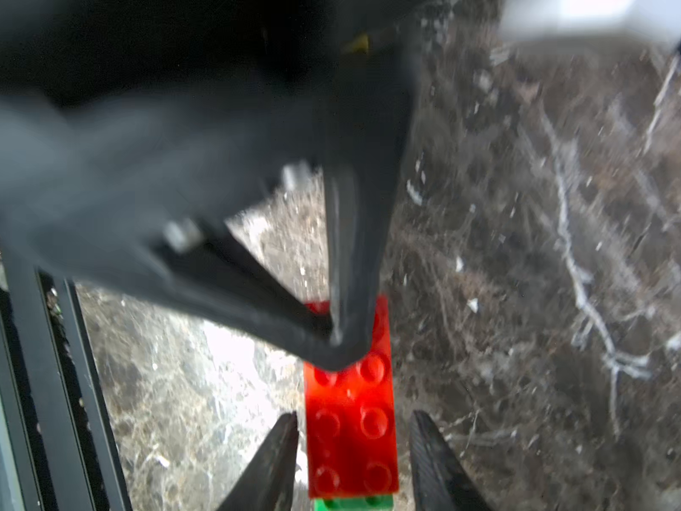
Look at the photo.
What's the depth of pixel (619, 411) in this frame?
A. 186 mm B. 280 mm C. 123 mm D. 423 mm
A
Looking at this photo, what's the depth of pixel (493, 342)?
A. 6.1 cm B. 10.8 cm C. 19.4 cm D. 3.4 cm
C
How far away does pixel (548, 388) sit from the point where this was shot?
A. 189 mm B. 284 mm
A
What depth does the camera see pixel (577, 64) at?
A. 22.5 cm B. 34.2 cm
A
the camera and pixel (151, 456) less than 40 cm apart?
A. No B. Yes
B
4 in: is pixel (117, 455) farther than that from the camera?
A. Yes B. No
A
